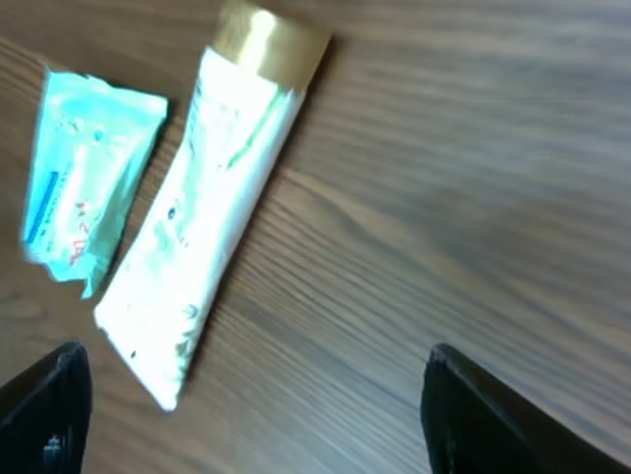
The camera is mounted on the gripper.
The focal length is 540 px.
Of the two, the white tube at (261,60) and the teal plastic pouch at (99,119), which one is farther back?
The teal plastic pouch, it's more distant.
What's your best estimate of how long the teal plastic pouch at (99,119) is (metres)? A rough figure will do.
Looks like 0.12 m.
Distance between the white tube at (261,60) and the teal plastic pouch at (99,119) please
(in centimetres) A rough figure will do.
Estimated: 12 cm.
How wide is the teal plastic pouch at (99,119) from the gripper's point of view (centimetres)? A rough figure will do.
Approximately 6 cm.
